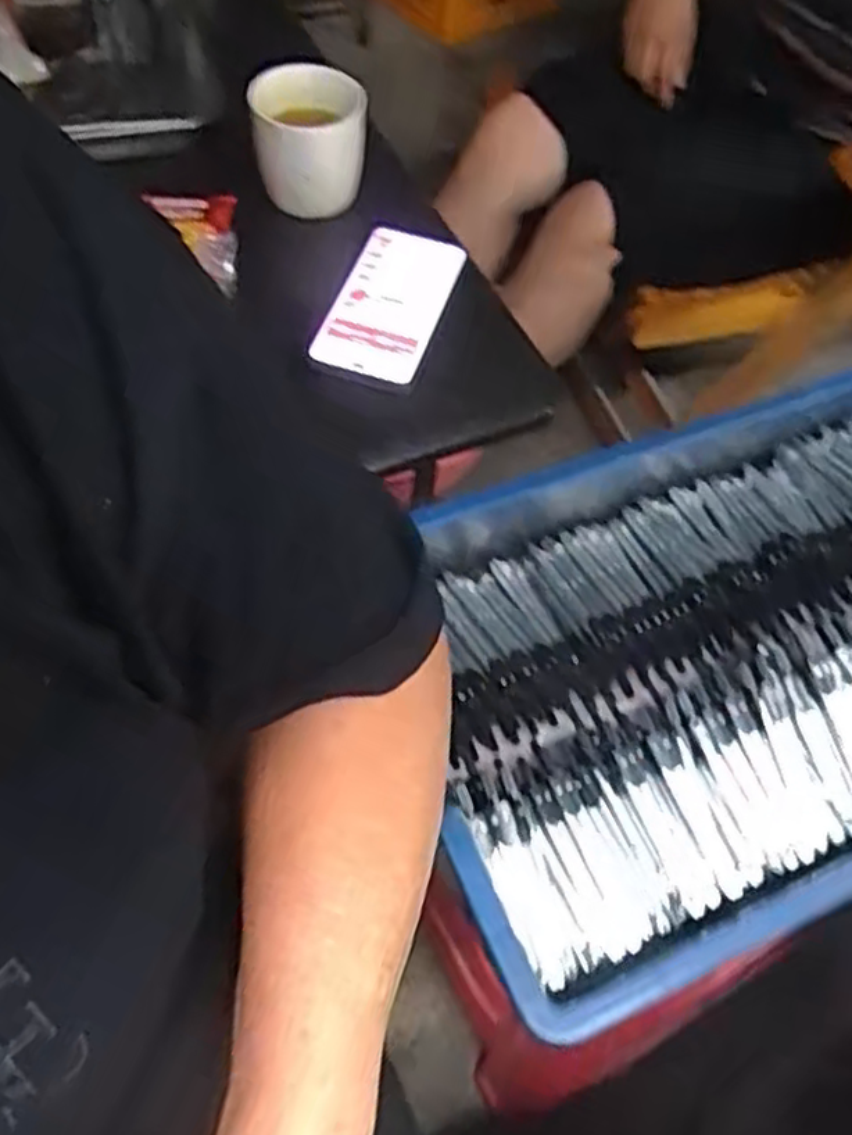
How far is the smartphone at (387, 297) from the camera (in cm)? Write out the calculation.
Edge pixels: (420, 235), (356, 377)
True size parallel to the image plane ~ 11.4 cm
Size in pixels = sqrt((420 - 356)**2 + (377 - 235)**2) = 156 px
Focal length ~ 910 px
Depth = focal length * true size / size in pixels = 910 * 11.4 / 156 = 66.5 cm
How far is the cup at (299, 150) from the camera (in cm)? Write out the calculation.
Edge pixels: (304, 62), (304, 220)
True size parallel to the image plane ~ 12.2 cm
Size in pixels = 220 - 62 = 158 px
Depth = focal length * true size / size in pixels = 910 * 12.2 / 158 = 70.3 cm
